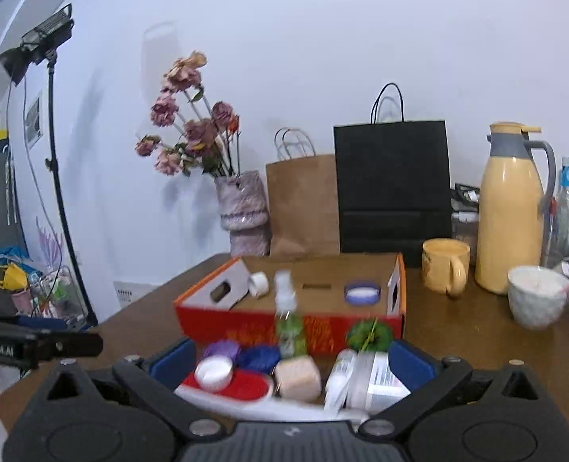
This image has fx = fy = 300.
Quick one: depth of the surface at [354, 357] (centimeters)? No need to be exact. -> 32 cm
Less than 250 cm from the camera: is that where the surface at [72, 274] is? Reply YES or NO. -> YES
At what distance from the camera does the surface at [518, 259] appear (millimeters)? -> 402 mm
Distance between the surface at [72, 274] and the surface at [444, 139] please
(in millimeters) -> 2025 mm
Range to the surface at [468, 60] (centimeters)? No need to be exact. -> 54 cm
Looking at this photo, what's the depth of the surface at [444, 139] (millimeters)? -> 533 mm
